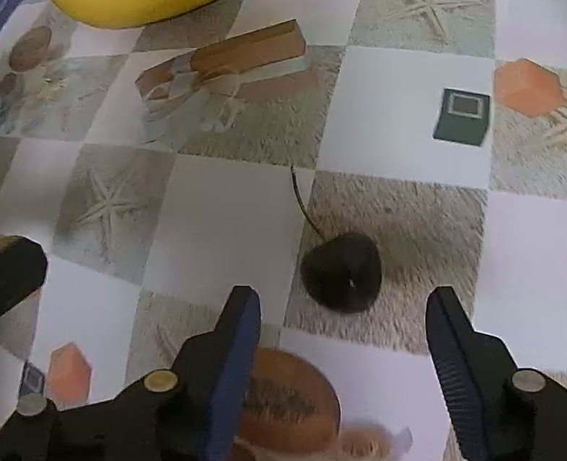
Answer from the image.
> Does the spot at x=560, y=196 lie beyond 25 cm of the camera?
no
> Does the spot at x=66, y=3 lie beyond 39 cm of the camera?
no
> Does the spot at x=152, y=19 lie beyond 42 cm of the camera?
no
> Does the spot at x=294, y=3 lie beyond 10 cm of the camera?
yes
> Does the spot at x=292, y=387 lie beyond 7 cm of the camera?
yes
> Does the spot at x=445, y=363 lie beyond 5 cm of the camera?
yes
